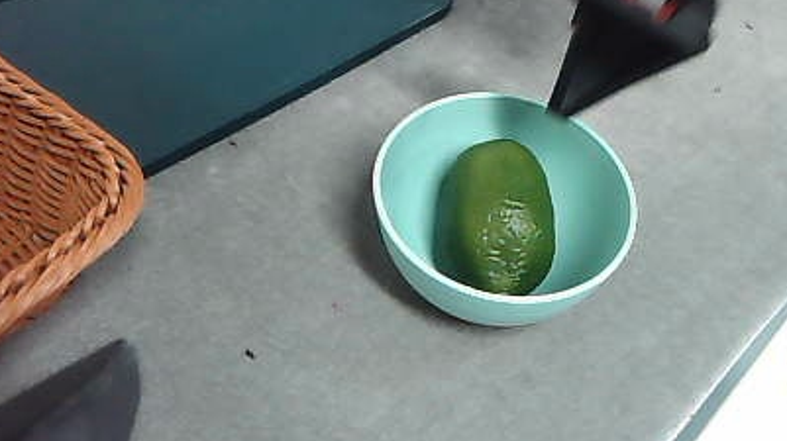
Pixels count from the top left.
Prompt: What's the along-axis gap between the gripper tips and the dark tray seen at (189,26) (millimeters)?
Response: ~400 millimeters

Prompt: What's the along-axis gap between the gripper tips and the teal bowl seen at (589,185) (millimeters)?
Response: ~298 millimeters

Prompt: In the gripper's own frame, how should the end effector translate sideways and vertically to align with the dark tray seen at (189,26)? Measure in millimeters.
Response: left 164 millimeters, then down 44 millimeters

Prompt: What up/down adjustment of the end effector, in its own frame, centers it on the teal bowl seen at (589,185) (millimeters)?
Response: down 100 millimeters

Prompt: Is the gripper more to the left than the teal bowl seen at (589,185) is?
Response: yep

